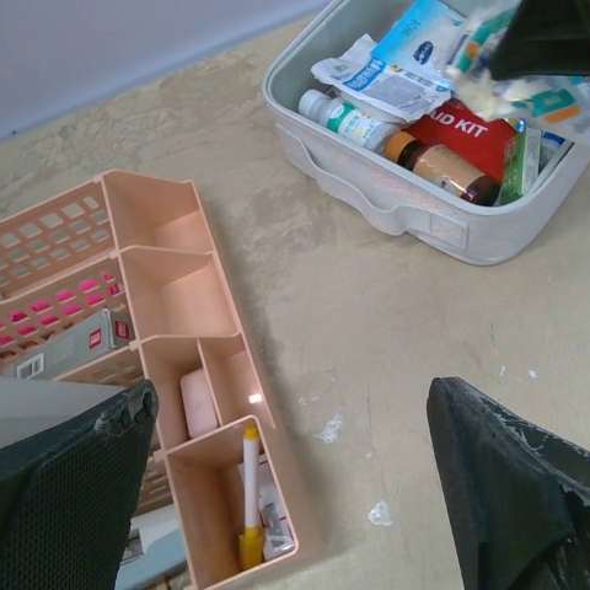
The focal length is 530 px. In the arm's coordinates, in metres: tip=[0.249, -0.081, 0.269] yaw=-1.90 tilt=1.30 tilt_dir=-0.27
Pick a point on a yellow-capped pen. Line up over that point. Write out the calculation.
Yellow-capped pen: pixel (250, 492)
Spot straight below the gripper: (386, 494)
Offset right in the picture: about -0.083 m
Offset up in the picture: about -0.003 m
Picture right, in the arm's axes = (cos(yaw), sin(yaw)) = (cos(-1.90), sin(-1.90)) = (-0.323, -0.946)
Picture up, in the arm's axes = (-sin(yaw), cos(yaw)) = (0.946, -0.323)
Move = offset right * picture right + offset up * picture up = -0.083 * (-0.323, -0.946) + (-0.003) * (0.946, -0.323) = (0.024, 0.079) m
Target = tip + move = (0.249, -0.081) + (0.024, 0.079) = (0.273, -0.002) m
Distance to move = sqrt(0.024^2 + 0.079^2) = 0.083 m
Already lined up (within 0.02 m)? 0.083 >= 0.02, so no
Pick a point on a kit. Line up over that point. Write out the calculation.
Kit: pixel (416, 209)
Spot straight below the gripper: (386, 494)
Offset right in the picture: about 0.037 m
Offset up in the picture: about 0.197 m
Picture right, in the arm's axes = (cos(yaw), sin(yaw)) = (cos(-1.90), sin(-1.90)) = (-0.323, -0.946)
Picture up, in the arm's axes = (-sin(yaw), cos(yaw)) = (0.946, -0.323)
Move = offset right * picture right + offset up * picture up = 0.037 * (-0.323, -0.946) + 0.197 * (0.946, -0.323) = (0.174, -0.099) m
Target = tip + move = (0.249, -0.081) + (0.174, -0.099) = (0.423, -0.180) m
Distance to move = sqrt(0.174^2 + (-0.099)^2) = 0.200 m
Already lined up (within 0.02 m)? 0.200 >= 0.02, so no
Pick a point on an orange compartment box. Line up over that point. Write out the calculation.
Orange compartment box: pixel (194, 406)
Spot straight below the gripper: (386, 494)
Offset right in the picture: about -0.129 m
Offset up in the picture: about 0.055 m
Picture right, in the arm's axes = (cos(yaw), sin(yaw)) = (cos(-1.90), sin(-1.90)) = (-0.323, -0.946)
Picture up, in the arm's axes = (-sin(yaw), cos(yaw)) = (0.946, -0.323)
Move = offset right * picture right + offset up * picture up = -0.129 * (-0.323, -0.946) + 0.055 * (0.946, -0.323) = (0.094, 0.104) m
Target = tip + move = (0.249, -0.081) + (0.094, 0.104) = (0.343, 0.023) m
Distance to move = sqrt(0.094^2 + 0.104^2) = 0.140 m
Already lined up (within 0.02 m)? 0.140 >= 0.02, so no
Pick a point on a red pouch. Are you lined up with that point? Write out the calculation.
Red pouch: pixel (465, 129)
Spot straight below the gripper: (386, 494)
Offset right in the picture: about 0.086 m
Offset up in the picture: about 0.299 m
Picture right, in the arm's axes = (cos(yaw), sin(yaw)) = (cos(-1.90), sin(-1.90)) = (-0.323, -0.946)
Picture up, in the arm's axes = (-sin(yaw), cos(yaw)) = (0.946, -0.323)
Move = offset right * picture right + offset up * picture up = 0.086 * (-0.323, -0.946) + 0.299 * (0.946, -0.323) = (0.255, -0.178) m
Target = tip + move = (0.249, -0.081) + (0.255, -0.178) = (0.504, -0.259) m
Distance to move = sqrt(0.255^2 + (-0.178)^2) = 0.311 m
Lined up (within 0.02 m)? 0.311 >= 0.02, so no
